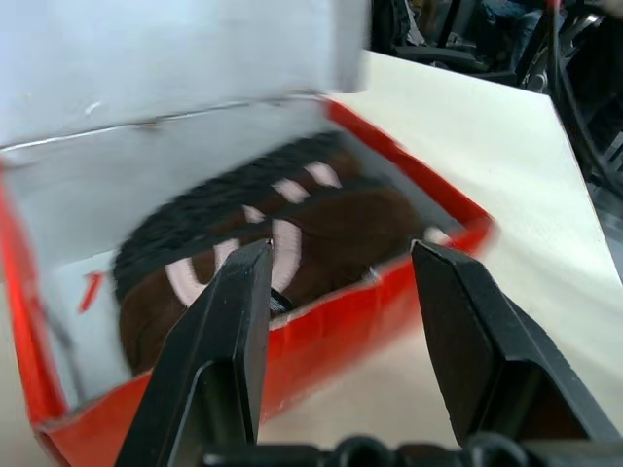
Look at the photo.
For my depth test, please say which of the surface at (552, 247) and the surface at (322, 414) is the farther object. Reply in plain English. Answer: The surface at (552, 247), by depth.
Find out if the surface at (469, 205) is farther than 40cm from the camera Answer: no
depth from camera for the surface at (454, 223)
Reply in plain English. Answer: Maybe 18.2cm.
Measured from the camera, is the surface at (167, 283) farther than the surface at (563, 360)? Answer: yes
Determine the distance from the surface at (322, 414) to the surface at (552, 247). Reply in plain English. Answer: Roughly 23.9cm in a straight line.
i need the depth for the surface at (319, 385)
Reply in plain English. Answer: Approximately 18.1cm.
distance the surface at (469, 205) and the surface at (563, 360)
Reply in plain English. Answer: Approximately 12.8cm.
